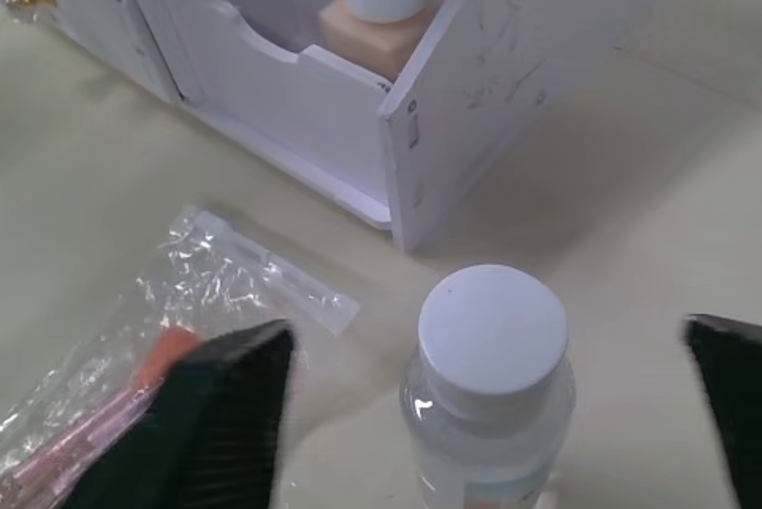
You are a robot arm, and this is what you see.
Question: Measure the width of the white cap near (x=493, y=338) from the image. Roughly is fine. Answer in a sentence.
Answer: The real-world width of the white cap near (x=493, y=338) is close to 2 centimeters.

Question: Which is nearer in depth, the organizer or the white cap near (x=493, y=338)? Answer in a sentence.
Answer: Checking the organizer against the white cap near (x=493, y=338), the one with less depth is the white cap.

